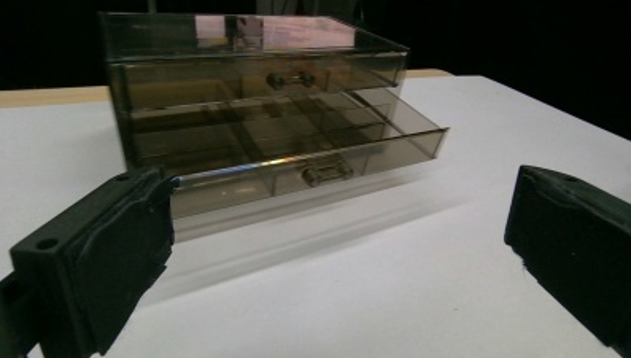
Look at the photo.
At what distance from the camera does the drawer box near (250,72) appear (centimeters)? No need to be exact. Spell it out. twenty-four centimetres
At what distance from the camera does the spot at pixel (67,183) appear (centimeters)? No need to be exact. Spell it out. twenty-six centimetres
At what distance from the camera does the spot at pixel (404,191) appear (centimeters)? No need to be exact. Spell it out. thirty centimetres
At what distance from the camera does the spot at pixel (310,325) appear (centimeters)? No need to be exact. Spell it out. nineteen centimetres
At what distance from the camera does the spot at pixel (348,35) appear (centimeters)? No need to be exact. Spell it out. thirty-four centimetres
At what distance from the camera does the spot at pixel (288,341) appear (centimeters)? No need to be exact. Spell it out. eighteen centimetres
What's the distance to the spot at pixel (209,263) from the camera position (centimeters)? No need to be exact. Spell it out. twenty-two centimetres
